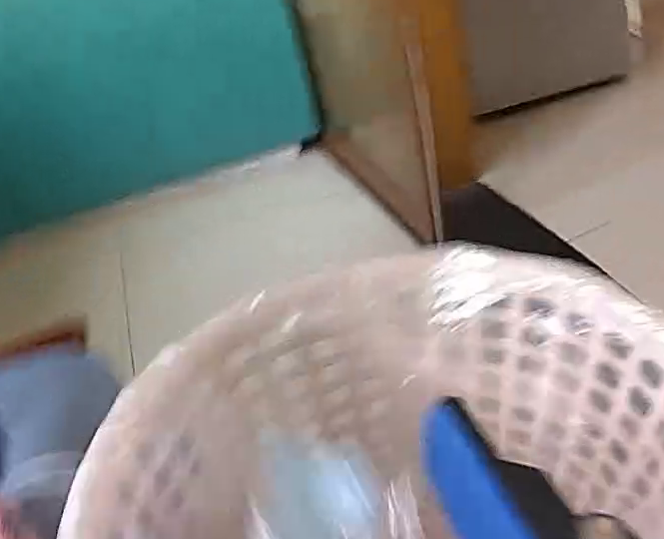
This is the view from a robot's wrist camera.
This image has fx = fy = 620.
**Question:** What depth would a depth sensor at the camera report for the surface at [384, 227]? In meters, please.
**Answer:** 1.33

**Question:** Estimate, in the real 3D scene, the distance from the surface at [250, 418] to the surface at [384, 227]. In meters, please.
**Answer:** 1.03

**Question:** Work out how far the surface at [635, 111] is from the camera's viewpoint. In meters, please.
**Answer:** 1.56

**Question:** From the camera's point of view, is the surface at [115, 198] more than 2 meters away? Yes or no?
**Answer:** No.

